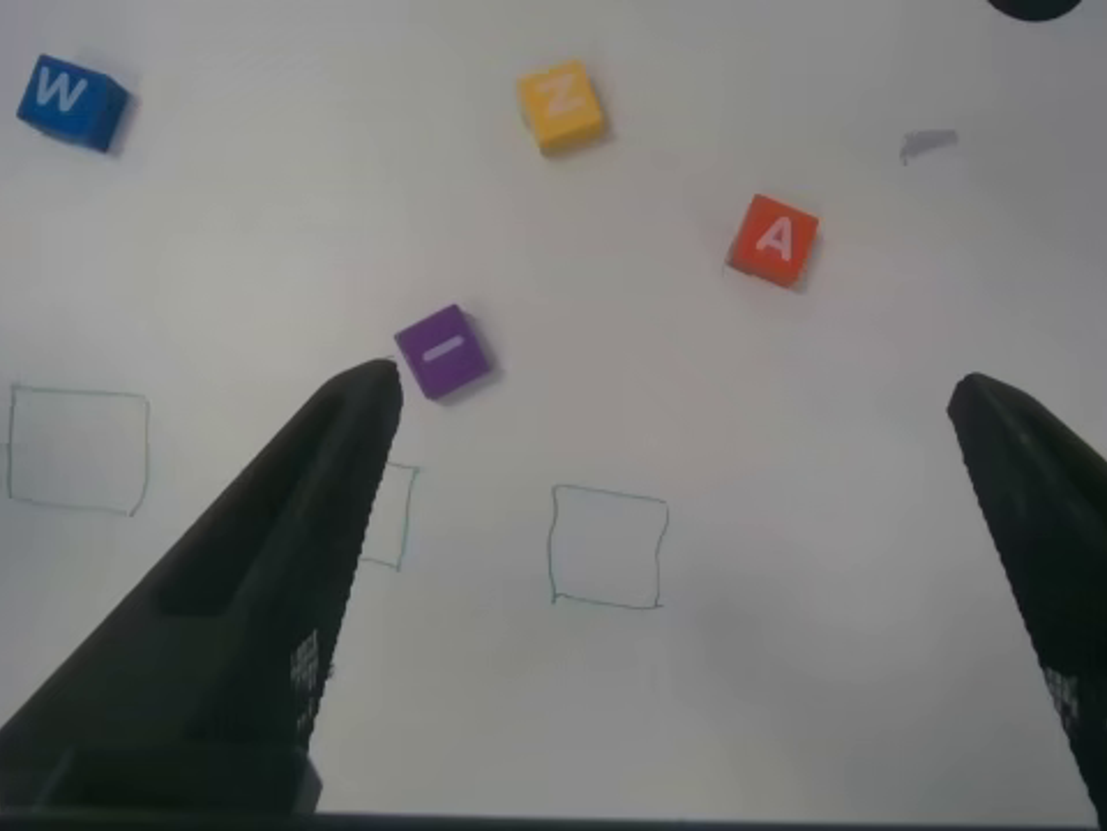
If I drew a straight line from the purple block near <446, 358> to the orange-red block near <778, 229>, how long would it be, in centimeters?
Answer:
Roughly 15.1 centimeters.
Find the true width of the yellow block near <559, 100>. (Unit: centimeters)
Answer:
Somewhere near 3.0 centimeters.
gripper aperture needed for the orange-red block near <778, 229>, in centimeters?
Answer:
It's about 3.1 centimeters across.
